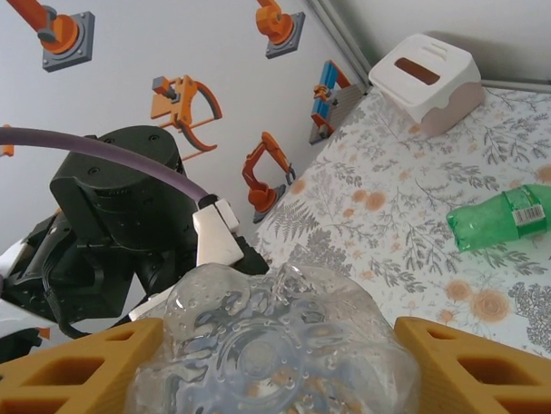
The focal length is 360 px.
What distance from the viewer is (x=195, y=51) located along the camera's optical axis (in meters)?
0.705

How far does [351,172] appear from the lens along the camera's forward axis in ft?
2.390

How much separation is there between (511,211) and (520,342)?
0.149 meters

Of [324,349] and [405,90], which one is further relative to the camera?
[405,90]

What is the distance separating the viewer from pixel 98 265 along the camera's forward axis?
0.230m

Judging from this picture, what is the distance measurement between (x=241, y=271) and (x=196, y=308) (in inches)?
2.26

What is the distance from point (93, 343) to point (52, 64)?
2.278ft

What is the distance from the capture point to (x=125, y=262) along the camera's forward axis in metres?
0.254

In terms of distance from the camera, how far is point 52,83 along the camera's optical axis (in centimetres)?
62.3

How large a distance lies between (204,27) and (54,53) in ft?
0.883

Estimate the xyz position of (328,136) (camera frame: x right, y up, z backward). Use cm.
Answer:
(13.7, 18.3, -92.7)

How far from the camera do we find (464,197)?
537 millimetres

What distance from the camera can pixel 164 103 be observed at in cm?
71.7

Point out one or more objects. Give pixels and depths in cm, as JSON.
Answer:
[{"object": "green plastic bottle", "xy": [509, 215], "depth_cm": 42.2}, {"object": "fern-patterned table", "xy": [396, 198], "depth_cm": 62.0}]

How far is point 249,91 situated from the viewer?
0.784 m

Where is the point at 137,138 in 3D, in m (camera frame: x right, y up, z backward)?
(-0.082, 0.041, -0.211)

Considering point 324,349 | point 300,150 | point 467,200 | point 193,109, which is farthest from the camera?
point 300,150

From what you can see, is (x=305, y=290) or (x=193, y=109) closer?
(x=305, y=290)
